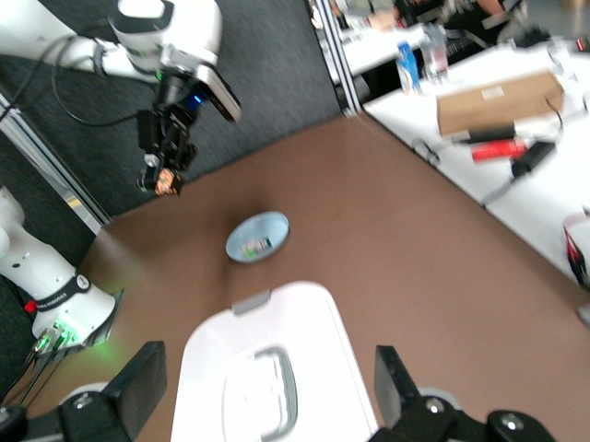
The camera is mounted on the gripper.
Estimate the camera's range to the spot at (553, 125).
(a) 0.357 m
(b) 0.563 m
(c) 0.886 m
(c) 0.886 m
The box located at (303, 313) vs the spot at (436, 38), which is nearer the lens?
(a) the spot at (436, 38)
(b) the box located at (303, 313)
(b) the box located at (303, 313)
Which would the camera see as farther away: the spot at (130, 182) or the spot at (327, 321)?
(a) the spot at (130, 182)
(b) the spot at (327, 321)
(a) the spot at (130, 182)
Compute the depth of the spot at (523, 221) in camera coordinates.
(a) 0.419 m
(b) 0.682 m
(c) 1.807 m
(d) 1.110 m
(b) 0.682 m
